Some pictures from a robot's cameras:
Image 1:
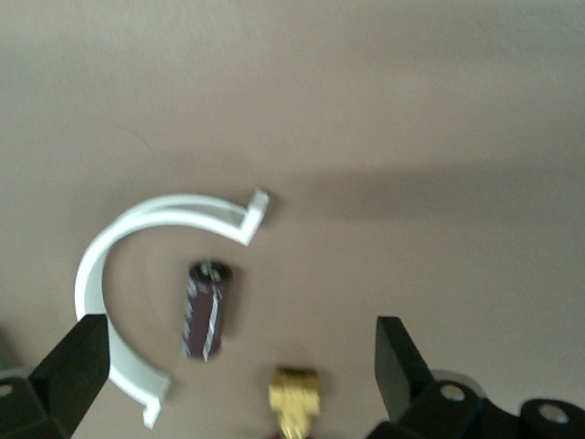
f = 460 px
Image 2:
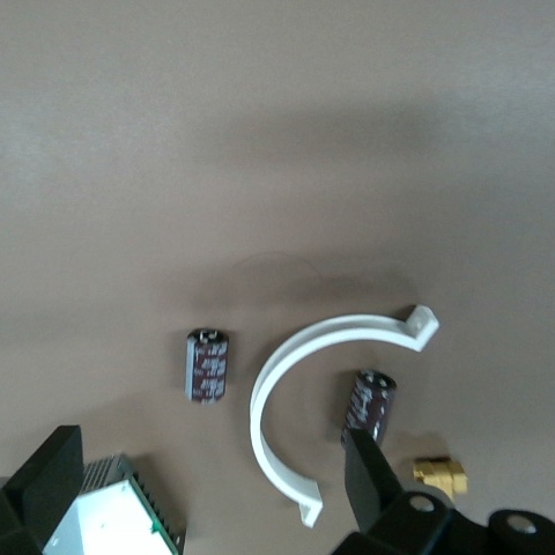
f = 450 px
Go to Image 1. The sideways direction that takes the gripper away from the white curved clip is right.
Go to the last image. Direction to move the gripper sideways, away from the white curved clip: left.
